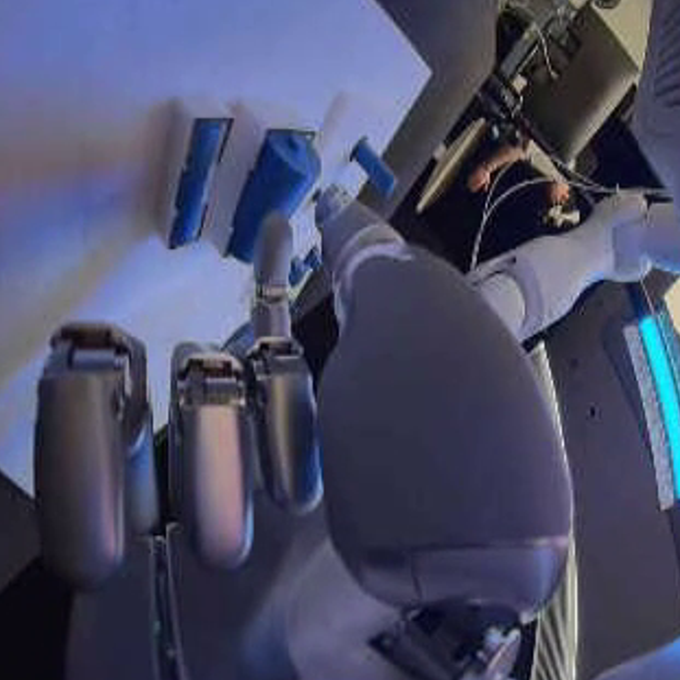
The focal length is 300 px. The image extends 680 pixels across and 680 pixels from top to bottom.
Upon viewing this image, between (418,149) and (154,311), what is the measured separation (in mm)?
457

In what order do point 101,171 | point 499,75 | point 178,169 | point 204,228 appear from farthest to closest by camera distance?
point 499,75
point 204,228
point 178,169
point 101,171

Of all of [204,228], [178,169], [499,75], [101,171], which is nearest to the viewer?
[101,171]

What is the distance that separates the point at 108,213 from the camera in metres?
0.087

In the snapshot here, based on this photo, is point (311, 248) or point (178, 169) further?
point (311, 248)

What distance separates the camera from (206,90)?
0.294 feet

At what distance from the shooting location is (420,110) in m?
0.314

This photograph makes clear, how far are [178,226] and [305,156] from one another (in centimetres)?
6.4

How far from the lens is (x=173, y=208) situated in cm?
10.5

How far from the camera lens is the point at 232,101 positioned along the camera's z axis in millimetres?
104

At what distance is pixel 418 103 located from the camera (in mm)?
289

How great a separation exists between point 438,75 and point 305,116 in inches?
9.11

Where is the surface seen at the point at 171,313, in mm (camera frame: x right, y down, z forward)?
(-112, -13, 176)

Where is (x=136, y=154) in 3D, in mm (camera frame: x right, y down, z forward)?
(-74, -54, 82)

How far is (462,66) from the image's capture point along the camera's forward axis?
1.060 ft

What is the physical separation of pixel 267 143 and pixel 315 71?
0.054 meters

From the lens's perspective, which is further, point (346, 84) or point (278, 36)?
point (346, 84)

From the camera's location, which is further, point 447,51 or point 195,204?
point 447,51

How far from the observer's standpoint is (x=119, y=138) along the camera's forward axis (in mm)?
72

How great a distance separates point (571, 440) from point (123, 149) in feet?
8.870

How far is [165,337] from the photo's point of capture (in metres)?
0.188

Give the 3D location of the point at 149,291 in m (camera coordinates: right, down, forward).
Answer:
(-0.106, -0.020, 0.142)

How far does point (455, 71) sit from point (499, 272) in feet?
0.767
